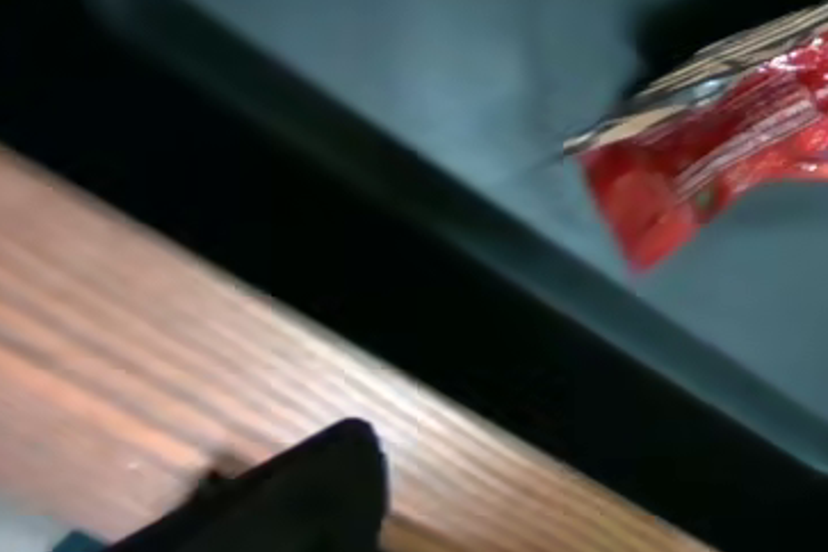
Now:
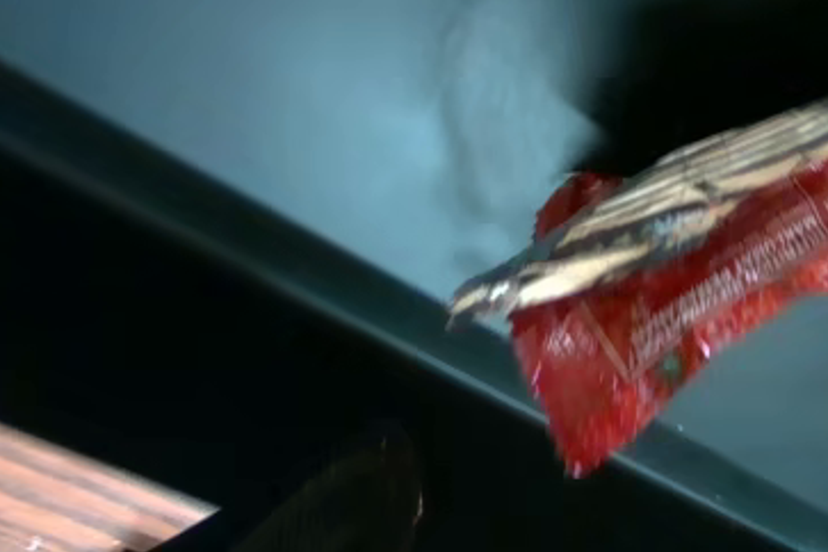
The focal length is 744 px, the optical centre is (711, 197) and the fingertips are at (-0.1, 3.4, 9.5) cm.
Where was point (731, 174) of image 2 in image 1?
[748, 53]
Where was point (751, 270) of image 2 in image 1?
[762, 133]
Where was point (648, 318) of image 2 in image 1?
[689, 165]
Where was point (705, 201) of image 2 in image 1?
[731, 71]
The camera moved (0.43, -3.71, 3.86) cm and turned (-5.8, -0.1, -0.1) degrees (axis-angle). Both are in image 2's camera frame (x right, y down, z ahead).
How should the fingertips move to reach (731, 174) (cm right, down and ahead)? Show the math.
Match in image 1: (748, 53)
Lens distortion: small
Corrected for the turn = (748, 53) rotated by (5.8, 0.1, 0.1) degrees = (751, -27)
Parallax in y = -27 − 174 = -201 px
Pixels from centre = -27 − 197 = -224 px
Depth = (focal length × move down − pixels from centre × move ahead) ÷ parallax = (744 × (-3.71) − (-224) × 3.86) ÷ (-201) = (-2760.24 − (-864.64)) ÷ (-201) = -1895.6 ÷ (-201) = 9.4 cm
Right of the camera = (x − centre x) × depth ÷ focal length = (731 − 711) × 9.4 ÷ 744 = 0.3 cm
Down from the camera = (y − centre y) × depth ÷ focal length = (174 − 197) × 9.4 ÷ 744 = -0.3 cm
Offset = (right, down, depth) − fingertips = (0.3, -0.3, 9.4) − (-0.1, 3.4, 9.5) = (0.4, -3.7, -0.1) cm
Between the fingers? no
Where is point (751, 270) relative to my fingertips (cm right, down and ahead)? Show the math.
Match in image 1: (762, 133)
Lens distortion: small
Corrected for the turn = (762, 133) rotated by (5.8, 0.1, 0.1) degrees = (764, 56)
Parallax in y = 56 − 270 = -214 px
Pixels from centre = 56 − 197 = -141 px
Depth = (focal length × move down − pixels from centre × move ahead) ÷ parallax = (744 × (-3.71) − (-141) × 3.86) ÷ (-214) = (-2760.24 − (-544.26)) ÷ (-214) = -2215.98 ÷ (-214) = 10.4 cm
Right of the camera = (x − centre x) × depth ÷ focal length = (751 − 711) × 10.4 ÷ 744 = 0.6 cm
Down from the camera = (y − centre y) × depth ÷ focal length = (270 − 197) × 10.4 ÷ 744 = 1.0 cm
Offset = (right, down, depth) − fingertips = (0.6, 1.0, 10.4) − (-0.1, 3.4, 9.5) = (0.7, -2.4, 0.9) cm
Between the fingers? no
